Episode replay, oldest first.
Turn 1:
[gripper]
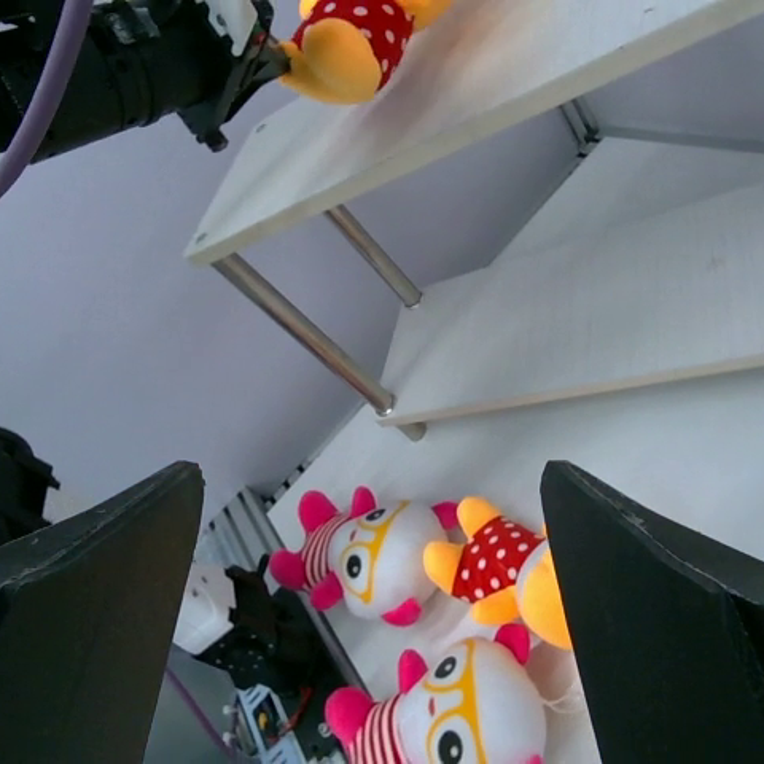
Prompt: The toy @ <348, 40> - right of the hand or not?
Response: no

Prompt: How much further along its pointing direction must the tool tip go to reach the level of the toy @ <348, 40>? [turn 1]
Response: around 0.351m

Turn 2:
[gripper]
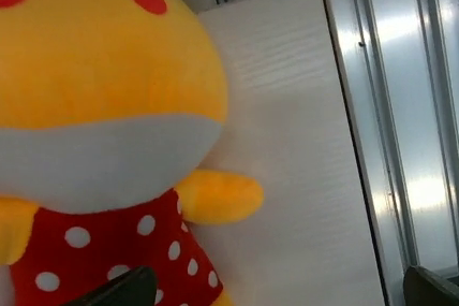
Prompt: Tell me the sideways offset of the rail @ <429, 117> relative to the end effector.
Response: 0.074m right

